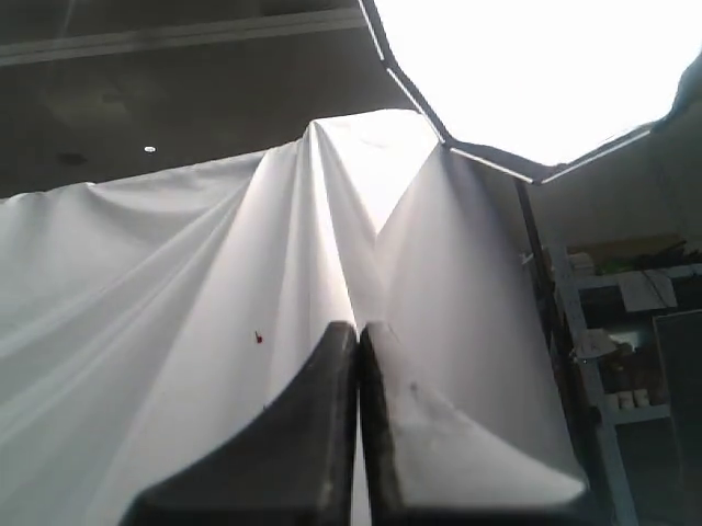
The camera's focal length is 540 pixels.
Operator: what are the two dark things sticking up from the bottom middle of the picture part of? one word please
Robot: gripper
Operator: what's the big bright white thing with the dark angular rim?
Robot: it's a studio-style light, glowing bright white.
Operator: How far is the white curtain at column 218, row 328 located from the point at column 261, row 123 (m)? No need to be exact.
Robot: 1.9 m.
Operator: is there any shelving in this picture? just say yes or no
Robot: yes
Operator: How far away from the viewer does the point at column 261, row 123 sit (m)? No need to be exact.
Robot: 2.5 m.
